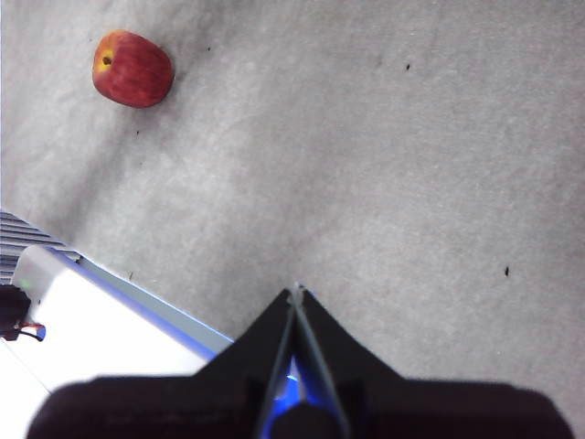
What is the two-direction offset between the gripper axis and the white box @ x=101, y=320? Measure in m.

0.213 m left, then 0.191 m down.

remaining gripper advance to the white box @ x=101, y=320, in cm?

26.0 cm.

